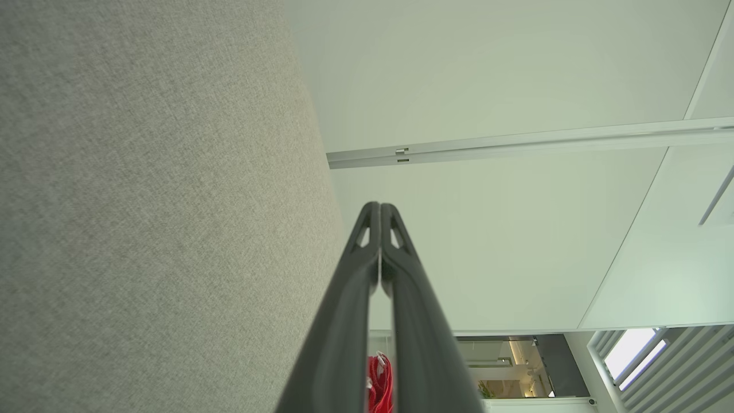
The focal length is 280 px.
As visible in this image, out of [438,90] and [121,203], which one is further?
[438,90]

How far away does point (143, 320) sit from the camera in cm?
13.2

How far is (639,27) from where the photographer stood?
56.3 centimetres

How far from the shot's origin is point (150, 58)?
133 mm

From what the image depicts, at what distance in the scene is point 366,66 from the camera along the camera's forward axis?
2.160ft

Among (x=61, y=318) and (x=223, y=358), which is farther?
(x=223, y=358)

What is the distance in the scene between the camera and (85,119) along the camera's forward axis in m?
0.108

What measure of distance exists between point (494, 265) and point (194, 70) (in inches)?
40.39

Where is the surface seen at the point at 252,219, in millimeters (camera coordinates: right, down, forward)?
(-84, 16, 206)

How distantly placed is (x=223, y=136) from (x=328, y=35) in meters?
0.555

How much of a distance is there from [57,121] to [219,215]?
3.57 inches

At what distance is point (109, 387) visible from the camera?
0.385 ft

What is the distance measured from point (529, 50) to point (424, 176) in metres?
0.391

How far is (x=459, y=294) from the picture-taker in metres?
1.096

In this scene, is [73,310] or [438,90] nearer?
[73,310]

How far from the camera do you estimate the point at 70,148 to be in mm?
103

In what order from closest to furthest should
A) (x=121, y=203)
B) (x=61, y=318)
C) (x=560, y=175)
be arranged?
(x=61, y=318) < (x=121, y=203) < (x=560, y=175)

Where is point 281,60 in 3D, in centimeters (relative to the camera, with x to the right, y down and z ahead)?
(-7.9, -12.6, 25.5)

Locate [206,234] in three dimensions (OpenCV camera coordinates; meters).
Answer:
(-0.096, 0.022, 0.166)

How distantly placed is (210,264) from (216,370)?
0.227 ft

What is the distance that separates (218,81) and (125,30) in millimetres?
57

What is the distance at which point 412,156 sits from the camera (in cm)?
78.6

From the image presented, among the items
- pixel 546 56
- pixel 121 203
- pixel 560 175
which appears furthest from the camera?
pixel 560 175
